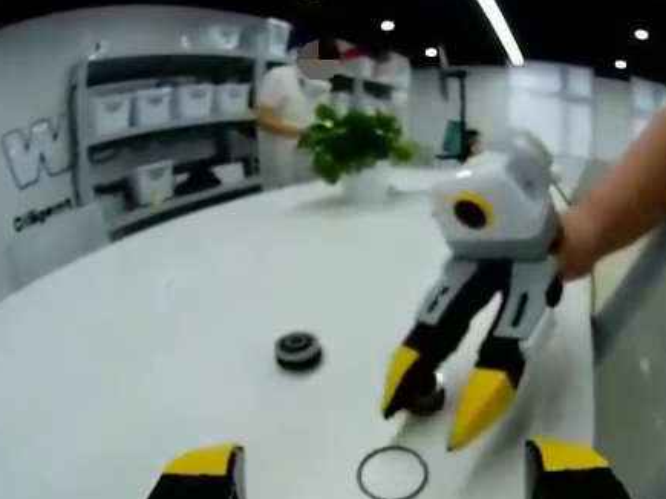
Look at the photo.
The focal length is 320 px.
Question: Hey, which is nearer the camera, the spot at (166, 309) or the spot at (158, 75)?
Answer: The spot at (166, 309).

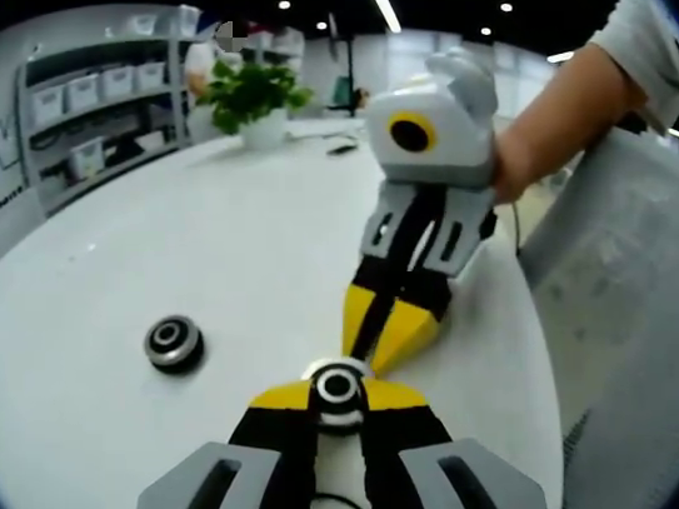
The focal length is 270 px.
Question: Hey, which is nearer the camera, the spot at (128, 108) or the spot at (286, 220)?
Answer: The spot at (286, 220).

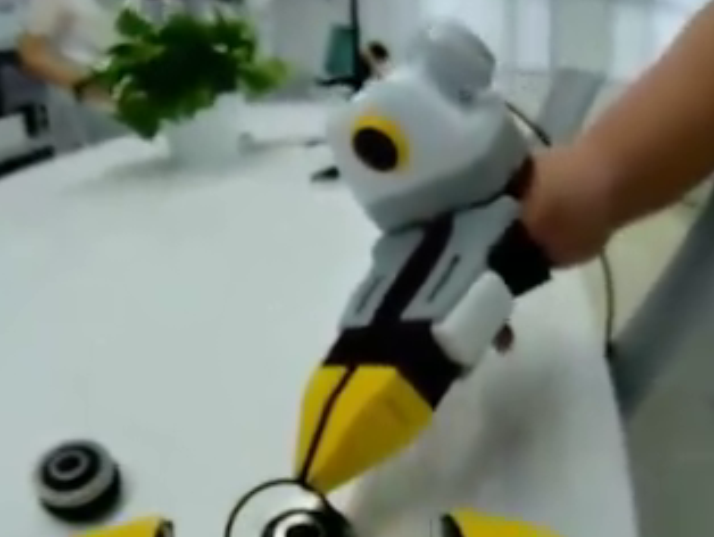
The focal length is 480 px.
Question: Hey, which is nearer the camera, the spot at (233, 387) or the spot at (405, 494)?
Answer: The spot at (405, 494).

